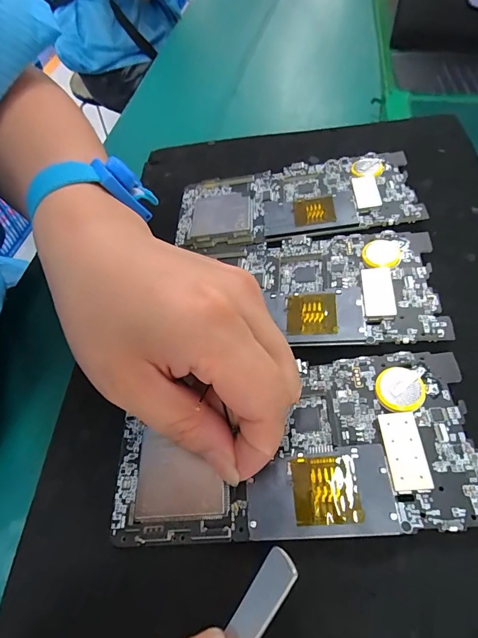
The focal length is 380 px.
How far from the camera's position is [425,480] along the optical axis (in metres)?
0.144

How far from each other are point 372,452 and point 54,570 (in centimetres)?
15.1

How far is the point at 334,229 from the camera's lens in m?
0.228

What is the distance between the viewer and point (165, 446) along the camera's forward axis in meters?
0.225

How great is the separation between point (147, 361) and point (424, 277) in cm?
14.8

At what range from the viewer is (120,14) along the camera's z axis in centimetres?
83.0

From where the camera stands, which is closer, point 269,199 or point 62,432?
point 62,432

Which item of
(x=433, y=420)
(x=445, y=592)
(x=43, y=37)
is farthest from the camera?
(x=43, y=37)

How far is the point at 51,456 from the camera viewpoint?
189 mm

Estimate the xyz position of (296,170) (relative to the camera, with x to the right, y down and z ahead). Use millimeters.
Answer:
(42, -107, 272)

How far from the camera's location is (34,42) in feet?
0.729

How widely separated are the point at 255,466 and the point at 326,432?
0.037 metres

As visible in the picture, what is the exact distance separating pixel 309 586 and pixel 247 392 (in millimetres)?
80

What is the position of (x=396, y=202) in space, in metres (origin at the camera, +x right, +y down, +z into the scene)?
(0.097, -0.072, 0.232)

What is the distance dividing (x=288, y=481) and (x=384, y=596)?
5.1cm

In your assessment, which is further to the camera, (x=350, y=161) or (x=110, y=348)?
(x=350, y=161)

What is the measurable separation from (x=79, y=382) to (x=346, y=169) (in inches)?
8.66

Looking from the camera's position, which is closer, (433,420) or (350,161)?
(433,420)

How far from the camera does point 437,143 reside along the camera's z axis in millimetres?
262

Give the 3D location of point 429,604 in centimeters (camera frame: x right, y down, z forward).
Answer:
(6.8, 10.2, 13.4)

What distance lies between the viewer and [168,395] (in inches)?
5.75

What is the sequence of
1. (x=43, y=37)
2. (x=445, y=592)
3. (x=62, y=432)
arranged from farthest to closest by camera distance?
(x=43, y=37)
(x=62, y=432)
(x=445, y=592)

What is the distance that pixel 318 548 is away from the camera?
5.79 inches
